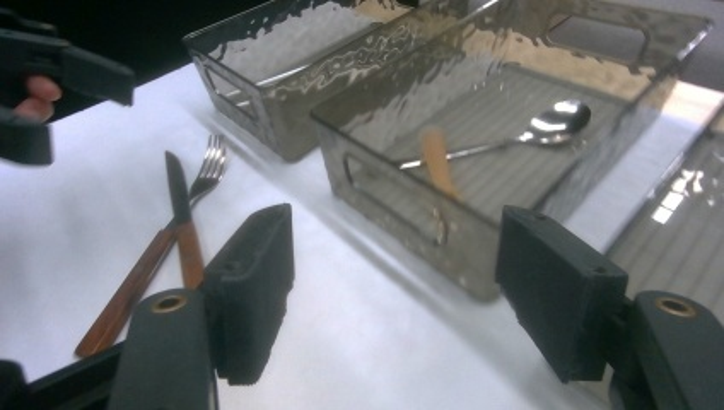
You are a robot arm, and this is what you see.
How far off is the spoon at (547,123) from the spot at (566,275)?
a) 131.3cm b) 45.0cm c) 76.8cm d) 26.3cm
d
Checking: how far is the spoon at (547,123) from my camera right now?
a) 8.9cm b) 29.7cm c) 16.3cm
b
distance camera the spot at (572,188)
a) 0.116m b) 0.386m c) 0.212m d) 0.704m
c
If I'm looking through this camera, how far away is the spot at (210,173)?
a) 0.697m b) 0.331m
b
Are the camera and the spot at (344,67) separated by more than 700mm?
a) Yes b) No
b
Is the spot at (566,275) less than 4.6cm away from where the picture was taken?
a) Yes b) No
b
